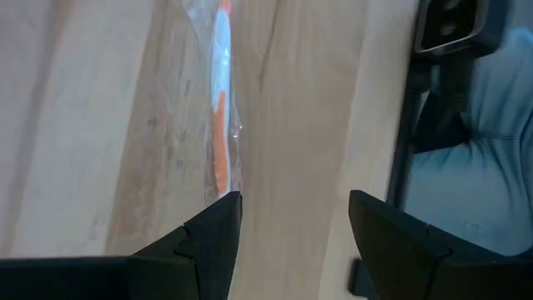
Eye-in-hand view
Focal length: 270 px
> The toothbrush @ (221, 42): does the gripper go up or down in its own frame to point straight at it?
Up
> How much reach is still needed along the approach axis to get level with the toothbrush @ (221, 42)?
8.9 cm
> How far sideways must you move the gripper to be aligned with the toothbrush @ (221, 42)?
Left by 4.1 cm
